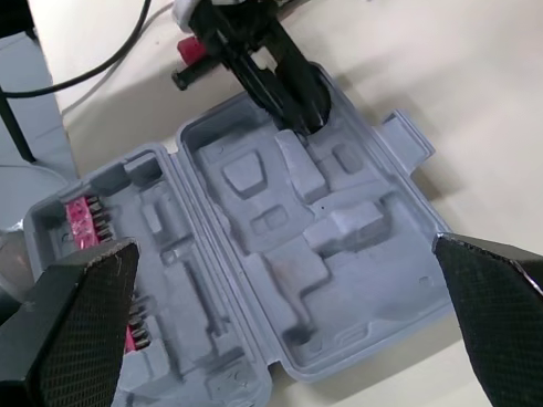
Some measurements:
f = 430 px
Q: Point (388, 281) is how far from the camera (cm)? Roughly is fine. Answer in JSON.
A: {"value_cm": 26}
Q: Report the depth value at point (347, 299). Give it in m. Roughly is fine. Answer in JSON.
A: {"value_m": 0.26}
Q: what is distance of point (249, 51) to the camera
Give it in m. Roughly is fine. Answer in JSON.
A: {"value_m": 0.29}
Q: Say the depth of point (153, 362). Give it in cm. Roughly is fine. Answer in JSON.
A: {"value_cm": 25}
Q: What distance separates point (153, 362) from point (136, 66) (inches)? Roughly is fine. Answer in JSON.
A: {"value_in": 10}
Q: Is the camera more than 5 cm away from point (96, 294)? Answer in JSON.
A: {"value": true}
